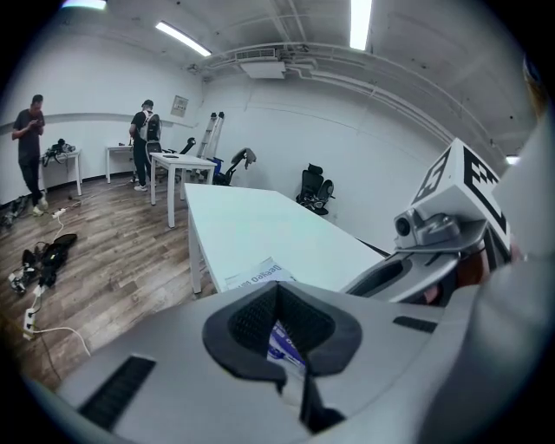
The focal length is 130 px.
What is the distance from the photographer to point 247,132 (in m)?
2.77

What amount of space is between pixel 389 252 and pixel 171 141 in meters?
6.28

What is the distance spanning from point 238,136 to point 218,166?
4.159 feet

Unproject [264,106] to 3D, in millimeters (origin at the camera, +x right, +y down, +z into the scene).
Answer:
(-276, -2633, 2463)

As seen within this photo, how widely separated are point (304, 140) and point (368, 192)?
5.573 ft

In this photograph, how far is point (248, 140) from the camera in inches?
111.07

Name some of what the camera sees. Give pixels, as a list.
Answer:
- standing person (29, 142)

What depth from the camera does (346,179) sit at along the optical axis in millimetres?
2370

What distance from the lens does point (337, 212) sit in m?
2.60

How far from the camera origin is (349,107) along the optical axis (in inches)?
75.92

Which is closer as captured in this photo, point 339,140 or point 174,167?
point 174,167

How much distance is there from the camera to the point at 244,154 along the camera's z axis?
2.40m

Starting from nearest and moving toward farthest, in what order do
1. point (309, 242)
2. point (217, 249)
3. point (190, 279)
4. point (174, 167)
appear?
point (217, 249)
point (309, 242)
point (190, 279)
point (174, 167)

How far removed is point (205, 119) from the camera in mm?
2974

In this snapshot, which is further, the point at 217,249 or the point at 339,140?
the point at 339,140

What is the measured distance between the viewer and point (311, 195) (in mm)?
2331

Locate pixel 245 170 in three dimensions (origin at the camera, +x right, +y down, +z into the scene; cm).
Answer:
(-74.4, -121.3, 306.7)

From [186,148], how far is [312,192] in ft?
9.49
